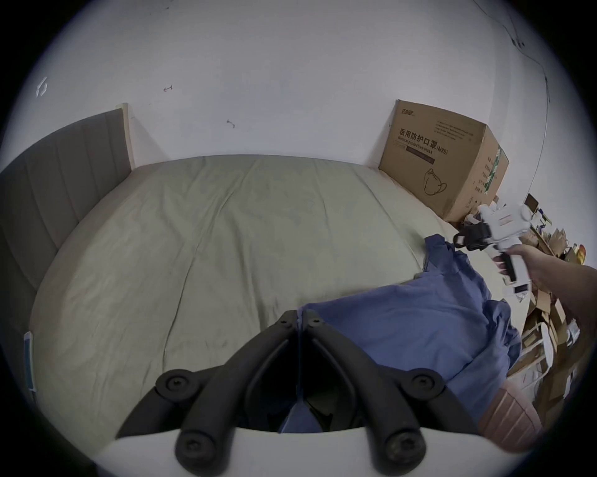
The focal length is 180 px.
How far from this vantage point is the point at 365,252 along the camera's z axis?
1.210 ft

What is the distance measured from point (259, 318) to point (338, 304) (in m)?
0.117

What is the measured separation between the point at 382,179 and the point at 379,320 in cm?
81.8

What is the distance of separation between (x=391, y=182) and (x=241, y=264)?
0.883 meters

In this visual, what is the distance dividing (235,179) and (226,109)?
445 millimetres

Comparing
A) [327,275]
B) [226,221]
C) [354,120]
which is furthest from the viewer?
[354,120]

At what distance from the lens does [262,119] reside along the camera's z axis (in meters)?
0.735

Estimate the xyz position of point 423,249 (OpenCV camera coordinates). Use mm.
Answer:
(348, 28, 415)

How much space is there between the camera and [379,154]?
1.009 m

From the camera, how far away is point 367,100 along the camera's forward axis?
2.468ft

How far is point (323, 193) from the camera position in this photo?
56.0 centimetres

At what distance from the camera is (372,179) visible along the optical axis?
0.801 meters

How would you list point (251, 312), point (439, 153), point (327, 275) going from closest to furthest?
point (251, 312), point (327, 275), point (439, 153)

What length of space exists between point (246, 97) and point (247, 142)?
23.5 cm

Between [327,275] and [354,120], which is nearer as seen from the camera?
[327,275]

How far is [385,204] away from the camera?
0.591m

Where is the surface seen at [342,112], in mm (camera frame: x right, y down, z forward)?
(241, -693, 786)

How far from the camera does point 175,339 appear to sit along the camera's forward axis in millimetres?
176

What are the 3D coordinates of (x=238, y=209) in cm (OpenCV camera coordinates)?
(-15.0, -7.5, 42.2)

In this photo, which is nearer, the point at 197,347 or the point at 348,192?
the point at 197,347

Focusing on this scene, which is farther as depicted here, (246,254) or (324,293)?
(246,254)

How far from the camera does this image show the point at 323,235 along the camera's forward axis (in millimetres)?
389

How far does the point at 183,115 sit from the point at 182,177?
39.4 cm
